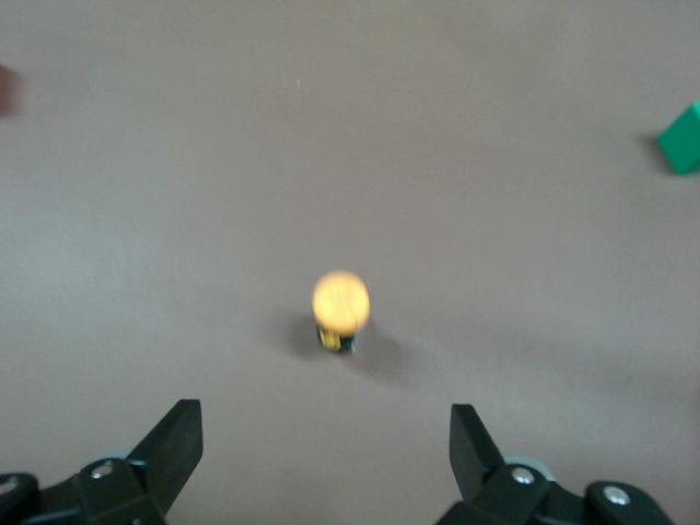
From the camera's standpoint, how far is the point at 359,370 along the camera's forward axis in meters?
0.335

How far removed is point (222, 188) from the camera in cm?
39.7

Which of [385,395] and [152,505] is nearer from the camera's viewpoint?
[152,505]

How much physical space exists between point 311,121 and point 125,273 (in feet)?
0.745

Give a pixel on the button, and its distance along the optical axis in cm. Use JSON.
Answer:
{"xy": [340, 310], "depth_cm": 27.2}

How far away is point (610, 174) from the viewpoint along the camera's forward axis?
41.1 centimetres

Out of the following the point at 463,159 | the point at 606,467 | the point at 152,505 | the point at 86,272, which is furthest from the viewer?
the point at 463,159

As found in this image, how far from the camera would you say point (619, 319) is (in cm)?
35.4

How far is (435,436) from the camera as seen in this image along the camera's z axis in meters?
0.316

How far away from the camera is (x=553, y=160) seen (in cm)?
41.7

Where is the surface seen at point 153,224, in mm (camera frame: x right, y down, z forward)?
(-180, -38, 381)

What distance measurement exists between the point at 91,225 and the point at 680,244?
0.535m

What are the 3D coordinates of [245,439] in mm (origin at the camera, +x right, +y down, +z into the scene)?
(-80, 128, 313)

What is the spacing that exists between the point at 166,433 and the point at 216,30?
0.488m

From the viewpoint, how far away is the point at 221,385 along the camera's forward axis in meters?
0.328

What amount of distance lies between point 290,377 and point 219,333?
6.9 centimetres

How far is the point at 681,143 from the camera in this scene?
1.310 ft

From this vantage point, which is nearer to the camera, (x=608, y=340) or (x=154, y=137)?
(x=608, y=340)
